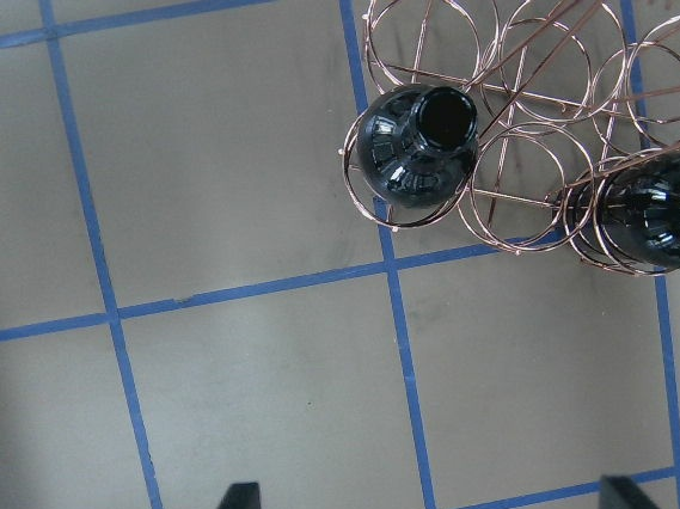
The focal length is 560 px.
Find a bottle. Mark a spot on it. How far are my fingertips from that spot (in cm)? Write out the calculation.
Where the fingertips would meet: pixel (425, 486), depth ~ 16.0 cm
Bottle: pixel (418, 134), depth ~ 22.6 cm
Forward = object depth - fingertip depth = 22.6 - 16.0 = 6.6 cm
Right of the fingertips ~ 0.2 cm
Down from the fingertips ~ -12.0 cm
Straight-line distance = sqrt(forward**2 + right**2 + down**2) = sqrt(6.6**2 + 0.2**2 + (-12.0)**2) = 13.7 cm
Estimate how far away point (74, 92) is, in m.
0.456
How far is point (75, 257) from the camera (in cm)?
47.2
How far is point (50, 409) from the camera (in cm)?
48.6
